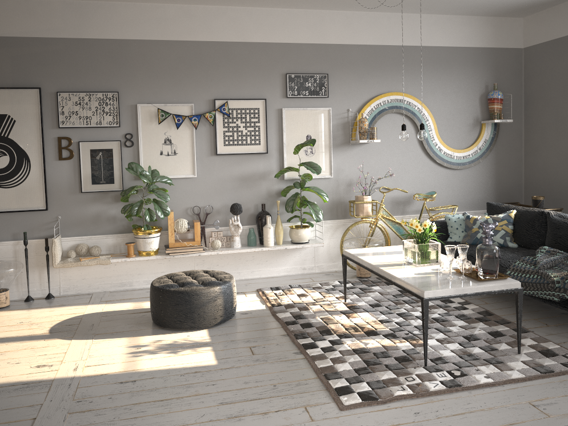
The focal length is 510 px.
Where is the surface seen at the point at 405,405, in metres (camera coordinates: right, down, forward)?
(0.67, 1.06, 2.87)

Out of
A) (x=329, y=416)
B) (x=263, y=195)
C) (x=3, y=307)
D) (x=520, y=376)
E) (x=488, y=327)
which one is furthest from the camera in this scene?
(x=263, y=195)

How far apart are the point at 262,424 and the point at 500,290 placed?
1766mm

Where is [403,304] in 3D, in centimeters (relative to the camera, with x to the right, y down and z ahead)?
(106, 81, 457)

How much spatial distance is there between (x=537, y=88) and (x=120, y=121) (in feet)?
16.1

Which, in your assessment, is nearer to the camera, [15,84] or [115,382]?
[115,382]

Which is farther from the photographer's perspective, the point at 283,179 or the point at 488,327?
the point at 283,179

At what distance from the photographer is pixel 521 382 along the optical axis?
309cm

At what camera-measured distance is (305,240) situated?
219 inches

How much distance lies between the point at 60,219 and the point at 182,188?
4.15 ft

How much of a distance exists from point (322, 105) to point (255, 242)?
173 centimetres

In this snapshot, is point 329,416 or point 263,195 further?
point 263,195

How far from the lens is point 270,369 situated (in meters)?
3.37

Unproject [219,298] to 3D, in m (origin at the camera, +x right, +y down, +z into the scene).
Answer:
(-0.52, 0.69, 4.16)

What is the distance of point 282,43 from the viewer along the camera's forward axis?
553cm

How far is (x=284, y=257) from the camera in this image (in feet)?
19.1

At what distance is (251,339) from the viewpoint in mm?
3900

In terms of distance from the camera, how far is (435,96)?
6.06 m

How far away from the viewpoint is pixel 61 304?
495 cm

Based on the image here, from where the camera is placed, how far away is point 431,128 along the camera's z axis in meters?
6.05

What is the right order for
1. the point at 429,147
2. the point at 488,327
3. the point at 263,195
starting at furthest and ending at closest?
the point at 429,147 > the point at 263,195 > the point at 488,327

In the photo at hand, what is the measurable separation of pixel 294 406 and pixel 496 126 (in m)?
4.77

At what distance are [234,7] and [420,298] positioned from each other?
3.75m
